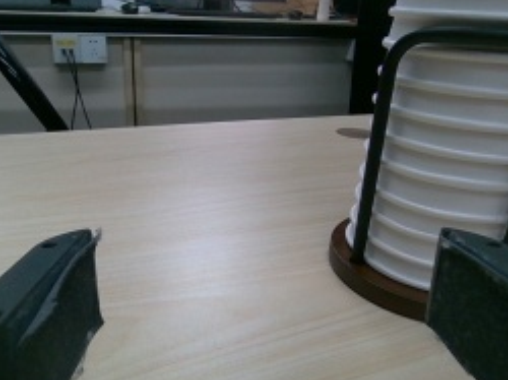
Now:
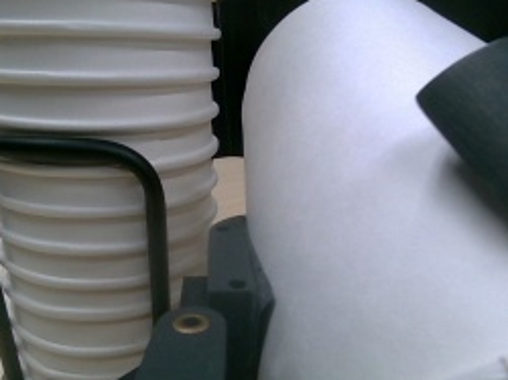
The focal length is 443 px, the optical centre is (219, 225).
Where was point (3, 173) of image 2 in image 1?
[423, 60]
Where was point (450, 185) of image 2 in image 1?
out of view
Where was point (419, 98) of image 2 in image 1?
out of view
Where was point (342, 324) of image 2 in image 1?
out of view
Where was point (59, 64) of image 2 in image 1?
out of view
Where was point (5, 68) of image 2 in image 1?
out of view
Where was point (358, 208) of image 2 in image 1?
out of view
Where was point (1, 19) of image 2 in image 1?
out of view
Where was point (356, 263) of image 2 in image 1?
out of view
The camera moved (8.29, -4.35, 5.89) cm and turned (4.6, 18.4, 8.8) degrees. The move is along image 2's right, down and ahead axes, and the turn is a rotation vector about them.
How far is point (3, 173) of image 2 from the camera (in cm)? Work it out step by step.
Same point in image 1: (423, 60)
Lens distortion: small
With the camera's turn undone = (423, 60) rotated by (-4.6, -18.4, -8.8) degrees = (244, 95)
Parallax in x = 244 − 3 = 241 px
Pixels from centre = 244 − 219 = 25 px
Depth = (focal length × move right − pixels from centre × move ahead) / parallax = (443 × 8.29 − 25 × 5.89) / 241 = (3672.47 − 147.25) / 241 = 3525.22 / 241 = 14.6 cm
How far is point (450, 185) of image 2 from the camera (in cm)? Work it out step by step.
Same point in image 1: out of view, so can't triangulate
Depth by eye ≈ 6.4 cm
